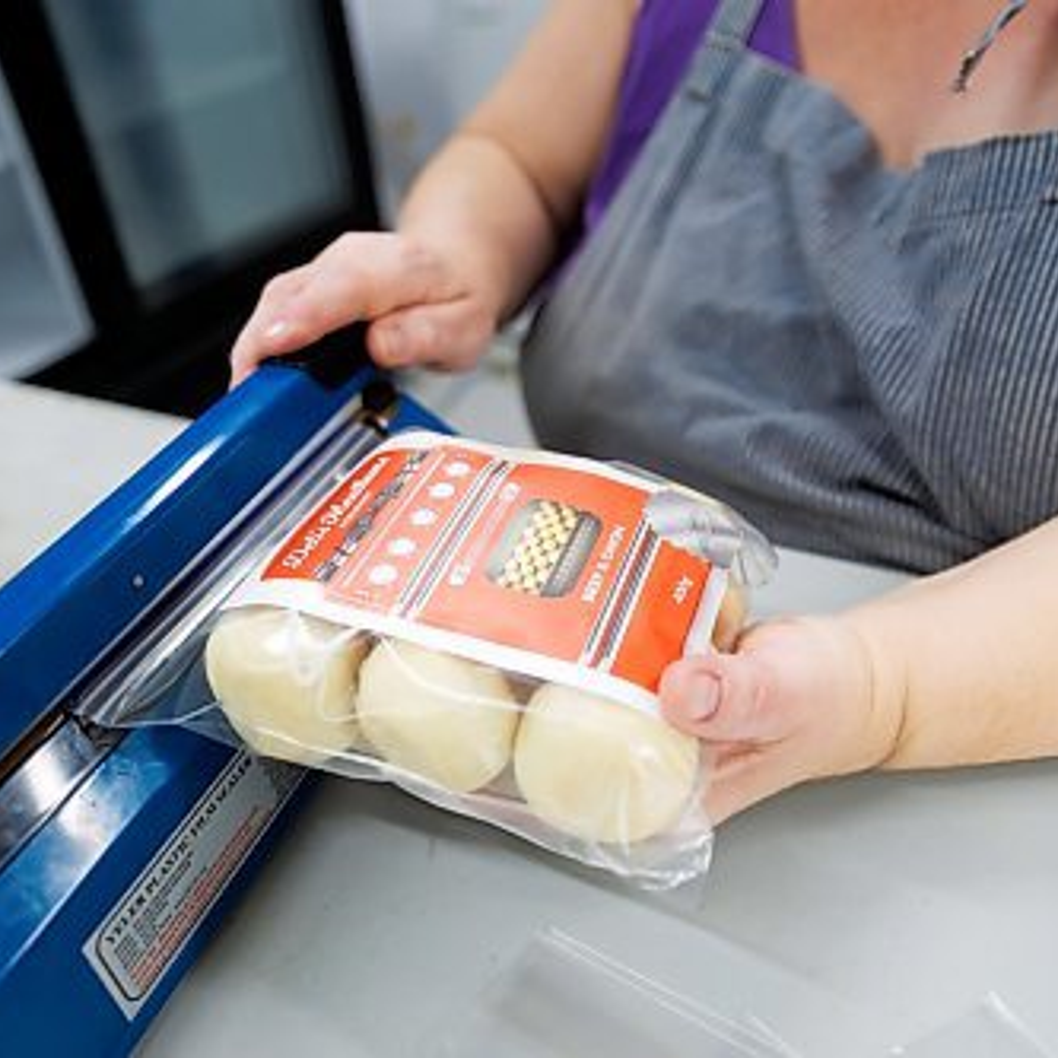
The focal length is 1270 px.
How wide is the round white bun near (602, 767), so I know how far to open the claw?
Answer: 6.7 cm
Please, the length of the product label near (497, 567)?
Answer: 17.1 cm
